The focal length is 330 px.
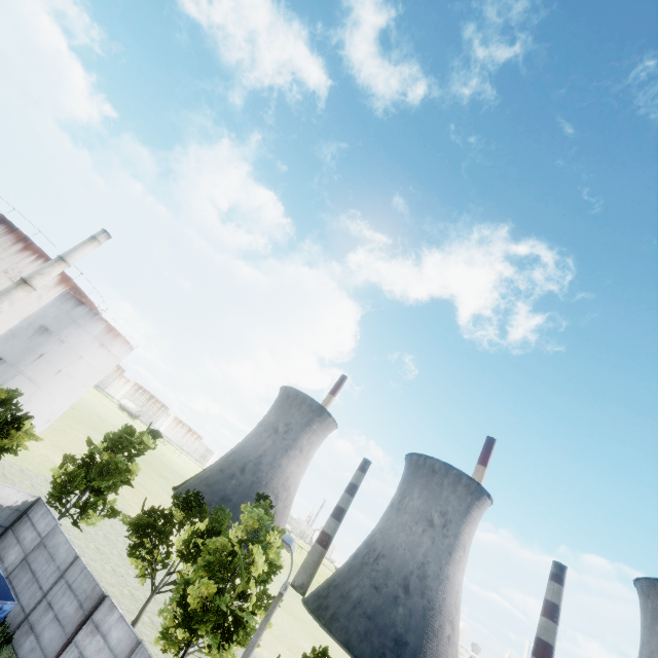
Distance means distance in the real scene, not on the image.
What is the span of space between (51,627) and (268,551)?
32.8ft

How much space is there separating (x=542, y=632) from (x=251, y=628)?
287ft

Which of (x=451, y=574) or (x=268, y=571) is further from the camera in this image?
(x=451, y=574)

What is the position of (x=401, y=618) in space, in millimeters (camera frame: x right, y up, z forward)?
(14458, -57729, 65625)

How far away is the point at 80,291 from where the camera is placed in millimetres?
76750

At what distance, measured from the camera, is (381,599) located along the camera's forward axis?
68188mm

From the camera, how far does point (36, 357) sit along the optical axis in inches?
1713

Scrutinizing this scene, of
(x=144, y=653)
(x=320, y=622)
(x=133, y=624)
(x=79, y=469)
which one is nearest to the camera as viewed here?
(x=144, y=653)

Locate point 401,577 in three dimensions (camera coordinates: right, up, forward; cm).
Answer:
(1568, -5372, 7119)

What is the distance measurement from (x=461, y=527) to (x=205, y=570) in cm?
8179

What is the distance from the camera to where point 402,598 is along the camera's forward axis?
68250mm

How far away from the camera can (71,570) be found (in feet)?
54.3

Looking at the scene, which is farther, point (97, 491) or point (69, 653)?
point (97, 491)

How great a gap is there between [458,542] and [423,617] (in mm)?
17882

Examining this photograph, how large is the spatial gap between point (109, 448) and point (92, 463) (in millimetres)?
2679

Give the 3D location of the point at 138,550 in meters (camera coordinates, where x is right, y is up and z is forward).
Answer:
(-11.35, -13.18, 19.58)

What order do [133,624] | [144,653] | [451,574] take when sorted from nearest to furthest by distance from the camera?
1. [144,653]
2. [133,624]
3. [451,574]

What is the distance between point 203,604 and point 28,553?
1090 centimetres

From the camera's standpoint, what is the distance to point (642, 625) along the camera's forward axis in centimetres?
6906

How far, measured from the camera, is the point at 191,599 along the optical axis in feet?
47.0

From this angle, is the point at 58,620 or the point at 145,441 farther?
the point at 145,441

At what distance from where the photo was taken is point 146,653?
13.8 meters

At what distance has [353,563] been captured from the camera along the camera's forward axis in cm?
7831
